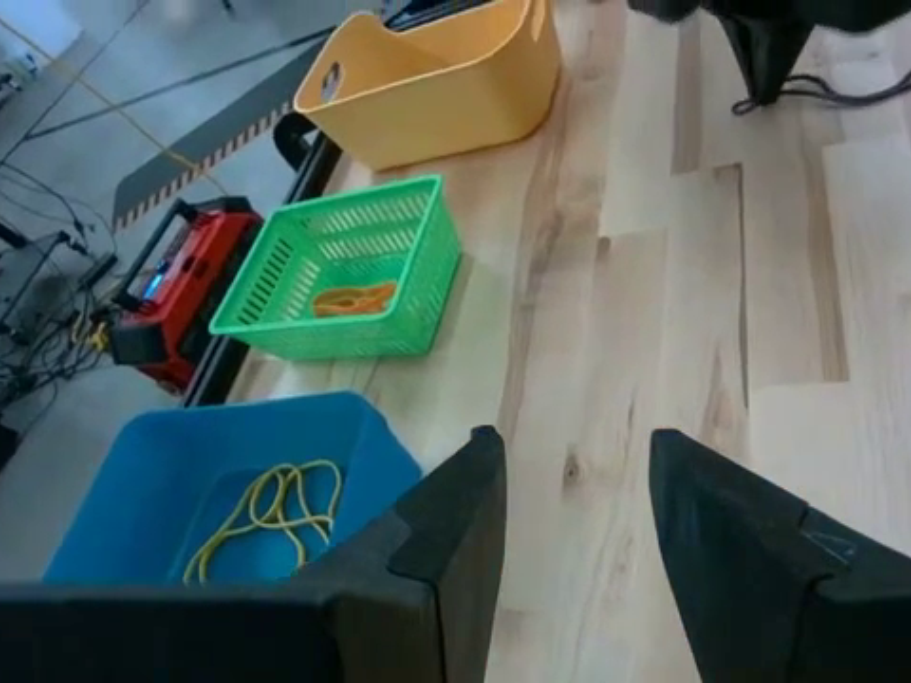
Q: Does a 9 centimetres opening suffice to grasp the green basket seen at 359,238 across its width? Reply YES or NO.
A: NO
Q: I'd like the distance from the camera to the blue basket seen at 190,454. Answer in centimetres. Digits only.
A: 38.1
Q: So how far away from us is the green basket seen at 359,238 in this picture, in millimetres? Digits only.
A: 449
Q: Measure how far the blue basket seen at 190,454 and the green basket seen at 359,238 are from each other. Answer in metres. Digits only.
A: 0.184
